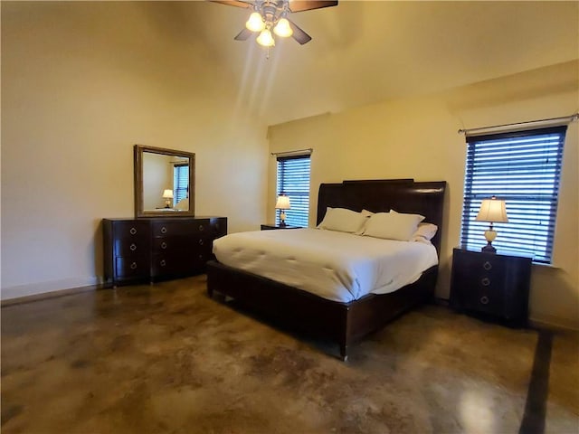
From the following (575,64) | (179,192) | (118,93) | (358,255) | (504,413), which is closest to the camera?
(504,413)

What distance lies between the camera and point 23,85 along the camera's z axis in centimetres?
305

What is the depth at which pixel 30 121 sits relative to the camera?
3113 mm

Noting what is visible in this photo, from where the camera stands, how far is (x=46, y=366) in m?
1.97

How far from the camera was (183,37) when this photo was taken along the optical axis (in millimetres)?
3998

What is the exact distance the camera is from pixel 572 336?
8.63 ft

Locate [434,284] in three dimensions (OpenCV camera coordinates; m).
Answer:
(1.72, 0.80, 3.51)

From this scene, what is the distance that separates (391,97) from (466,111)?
952mm

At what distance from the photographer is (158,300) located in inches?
129

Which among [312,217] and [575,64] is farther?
[312,217]

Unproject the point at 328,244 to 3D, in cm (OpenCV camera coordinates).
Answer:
(37, 26, 277)

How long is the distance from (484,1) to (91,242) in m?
4.81

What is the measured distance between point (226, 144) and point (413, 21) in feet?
10.3

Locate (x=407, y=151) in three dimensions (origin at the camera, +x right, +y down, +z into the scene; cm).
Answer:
(154, -85, 386)

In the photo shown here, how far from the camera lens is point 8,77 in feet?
9.73

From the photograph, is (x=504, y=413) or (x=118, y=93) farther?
(x=118, y=93)

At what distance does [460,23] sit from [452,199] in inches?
71.0

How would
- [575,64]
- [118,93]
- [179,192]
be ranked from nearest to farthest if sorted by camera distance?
[575,64] → [118,93] → [179,192]

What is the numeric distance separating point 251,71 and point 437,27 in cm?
267

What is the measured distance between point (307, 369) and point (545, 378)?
5.30 ft

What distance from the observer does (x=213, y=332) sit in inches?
100

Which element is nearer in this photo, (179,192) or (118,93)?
(118,93)

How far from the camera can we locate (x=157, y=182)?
4.16 meters
